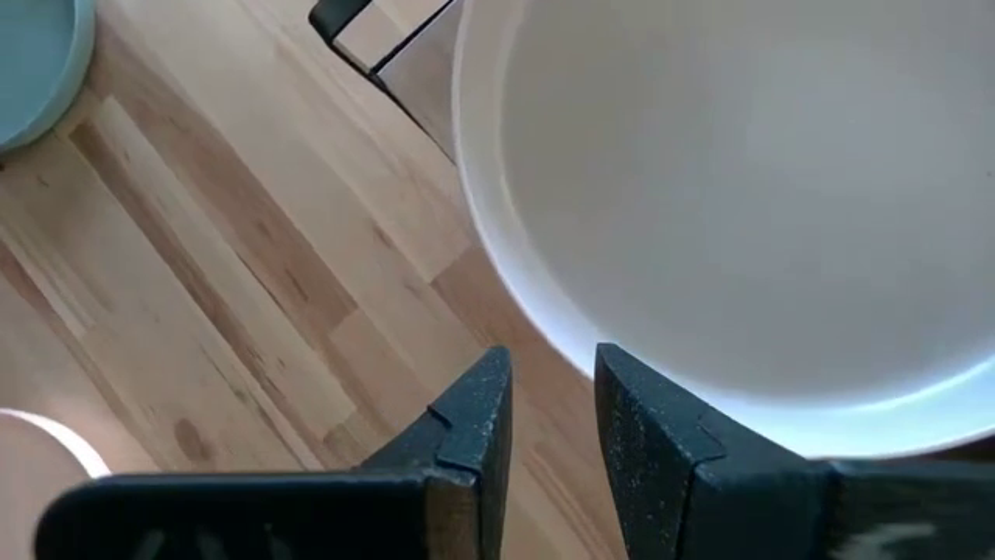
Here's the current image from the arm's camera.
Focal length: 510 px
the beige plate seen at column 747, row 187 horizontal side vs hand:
right
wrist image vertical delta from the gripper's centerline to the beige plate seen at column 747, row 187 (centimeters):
up 2.9
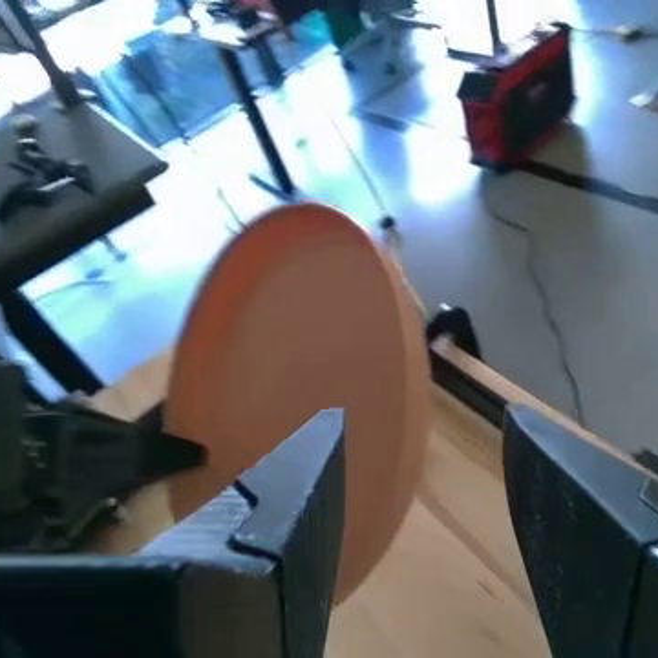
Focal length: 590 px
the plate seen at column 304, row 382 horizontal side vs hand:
left
